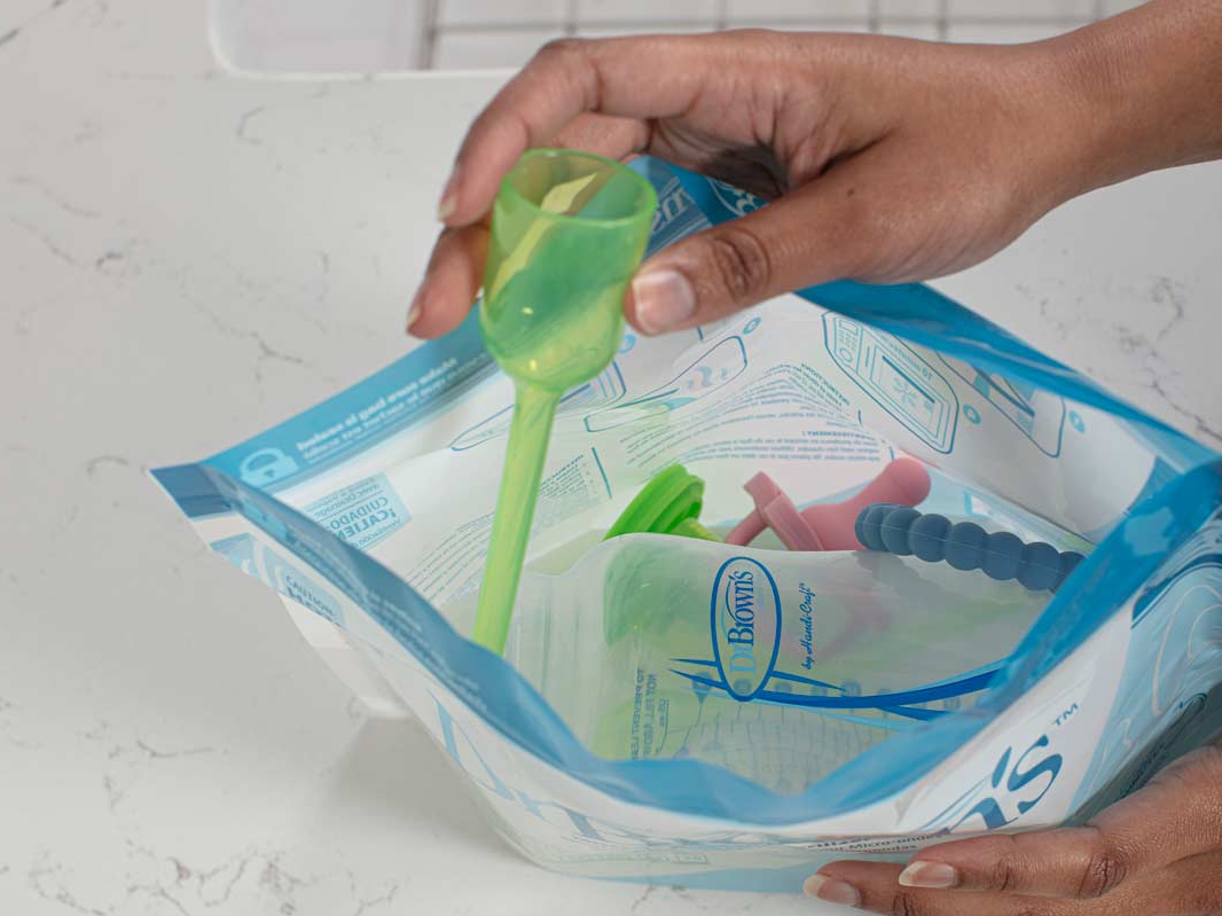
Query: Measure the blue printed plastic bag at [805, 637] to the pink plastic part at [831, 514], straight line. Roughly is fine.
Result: 46 millimeters.
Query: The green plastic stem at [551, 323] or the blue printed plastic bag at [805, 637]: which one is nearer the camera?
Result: The green plastic stem.
